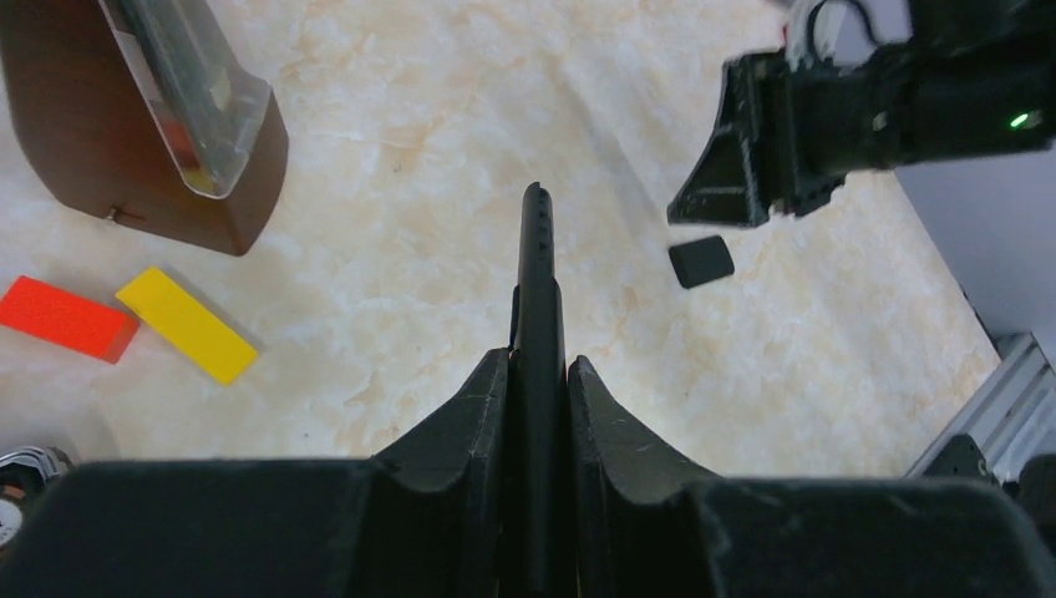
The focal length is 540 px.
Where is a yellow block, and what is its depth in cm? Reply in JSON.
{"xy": [166, 308], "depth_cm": 29.5}
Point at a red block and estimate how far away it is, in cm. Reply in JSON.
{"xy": [45, 312], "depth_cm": 26.4}
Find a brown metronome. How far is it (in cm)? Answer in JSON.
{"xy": [148, 121], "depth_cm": 22.4}
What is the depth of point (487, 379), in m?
0.12
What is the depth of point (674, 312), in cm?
45.1
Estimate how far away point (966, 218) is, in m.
0.66
